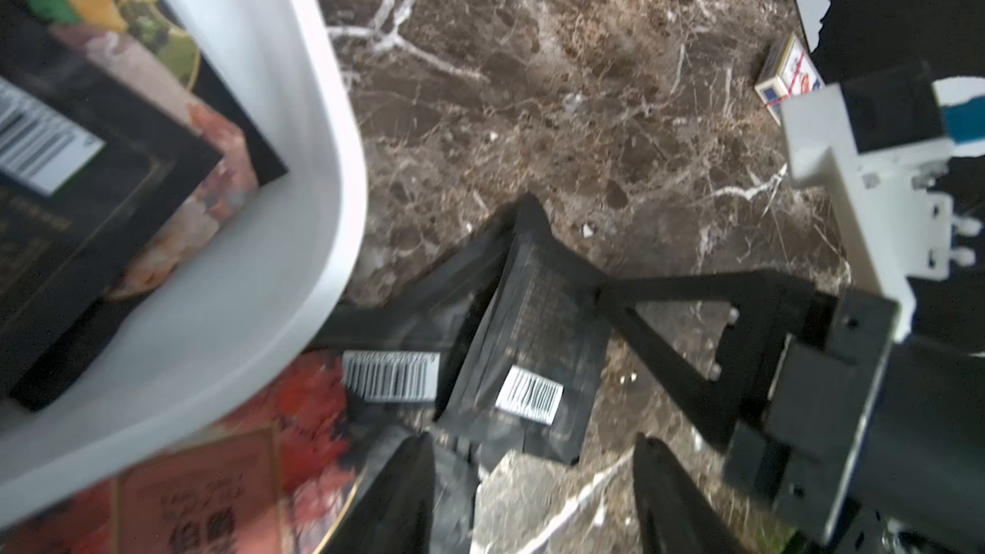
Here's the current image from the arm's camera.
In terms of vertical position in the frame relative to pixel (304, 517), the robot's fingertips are further up.
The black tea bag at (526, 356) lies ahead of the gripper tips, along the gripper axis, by 7.0 centimeters.
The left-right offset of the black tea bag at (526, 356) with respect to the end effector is 0.8 centimeters left.
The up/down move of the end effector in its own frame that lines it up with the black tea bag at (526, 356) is 3.6 centimeters down.
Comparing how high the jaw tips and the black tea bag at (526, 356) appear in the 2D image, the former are lower.
